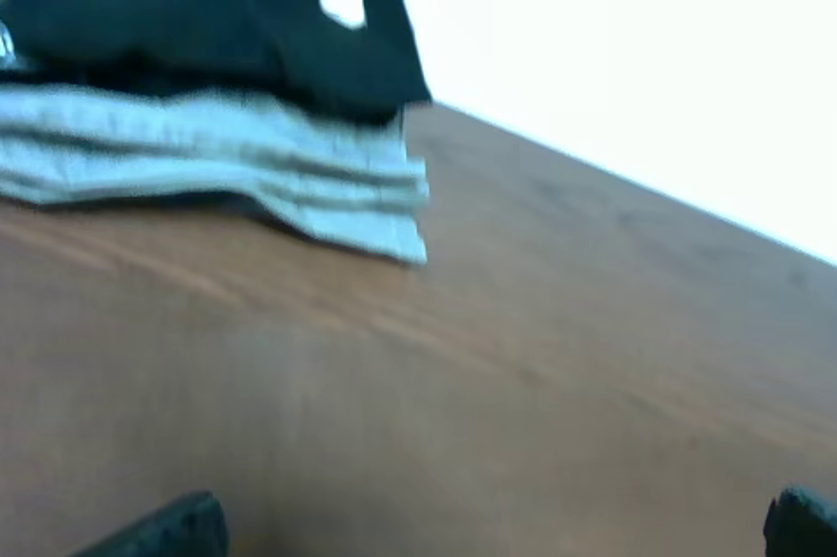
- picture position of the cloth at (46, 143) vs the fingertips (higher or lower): higher
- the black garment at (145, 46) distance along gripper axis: 22.4 centimeters
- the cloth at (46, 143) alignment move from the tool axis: left: 21.0 centimeters and up: 2.9 centimeters
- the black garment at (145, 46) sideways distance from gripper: left: 16.6 centimeters
